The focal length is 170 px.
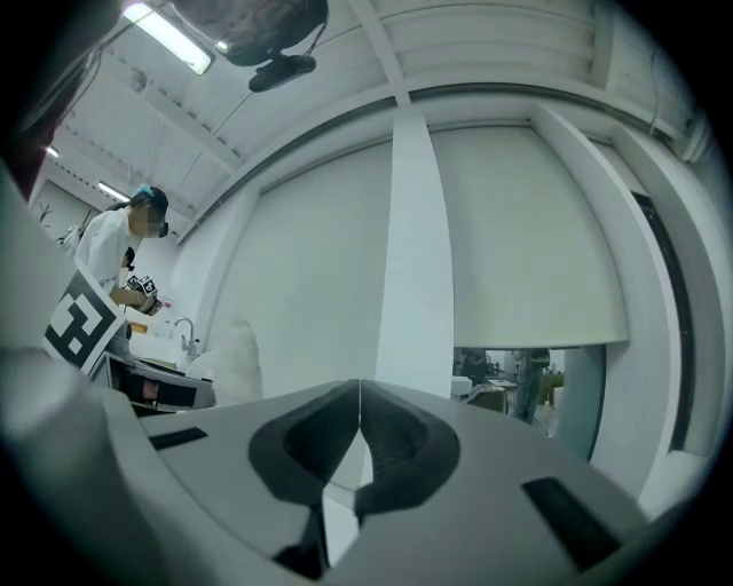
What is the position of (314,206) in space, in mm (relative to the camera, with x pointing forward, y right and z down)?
(1080, -349, -597)

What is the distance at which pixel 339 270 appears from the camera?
0.819 meters

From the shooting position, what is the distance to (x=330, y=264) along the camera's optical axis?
33.51 inches

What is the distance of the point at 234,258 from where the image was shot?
134.7cm

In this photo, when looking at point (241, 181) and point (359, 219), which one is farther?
point (241, 181)

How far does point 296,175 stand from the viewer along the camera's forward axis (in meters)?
1.380

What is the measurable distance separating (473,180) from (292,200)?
4.158 ft

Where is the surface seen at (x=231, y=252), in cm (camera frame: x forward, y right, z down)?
(132.7, -122.0, -38.0)

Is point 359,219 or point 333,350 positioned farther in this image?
point 359,219

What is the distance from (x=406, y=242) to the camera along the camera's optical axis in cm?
53.9

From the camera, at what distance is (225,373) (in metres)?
0.155

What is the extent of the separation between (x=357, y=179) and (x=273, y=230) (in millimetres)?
737

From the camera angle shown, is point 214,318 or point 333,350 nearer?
point 333,350

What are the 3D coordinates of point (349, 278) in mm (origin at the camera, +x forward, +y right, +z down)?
(783, -71, -69)

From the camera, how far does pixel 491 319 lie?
49.5 centimetres

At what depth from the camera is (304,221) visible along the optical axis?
42.04 inches

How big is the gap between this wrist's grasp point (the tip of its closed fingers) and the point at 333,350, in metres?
0.632

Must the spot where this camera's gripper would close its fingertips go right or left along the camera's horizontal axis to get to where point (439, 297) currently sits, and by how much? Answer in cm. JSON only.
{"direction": "right", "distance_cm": 20.7}

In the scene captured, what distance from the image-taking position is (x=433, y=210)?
539mm

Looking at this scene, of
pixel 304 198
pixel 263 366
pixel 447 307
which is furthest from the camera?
pixel 304 198

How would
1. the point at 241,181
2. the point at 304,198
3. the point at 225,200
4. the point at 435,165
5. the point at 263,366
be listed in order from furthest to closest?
the point at 225,200 > the point at 241,181 > the point at 304,198 > the point at 263,366 > the point at 435,165

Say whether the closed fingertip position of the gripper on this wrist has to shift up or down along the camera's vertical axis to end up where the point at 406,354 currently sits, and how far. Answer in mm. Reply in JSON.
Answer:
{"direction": "down", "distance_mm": 106}

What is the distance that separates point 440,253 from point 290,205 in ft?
4.101

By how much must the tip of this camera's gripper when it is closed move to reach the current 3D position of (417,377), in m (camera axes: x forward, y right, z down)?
(0.297, 0.139, 0.159)

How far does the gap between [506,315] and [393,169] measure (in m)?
0.749

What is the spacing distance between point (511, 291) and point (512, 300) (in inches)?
1.30

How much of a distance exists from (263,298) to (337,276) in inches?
21.00
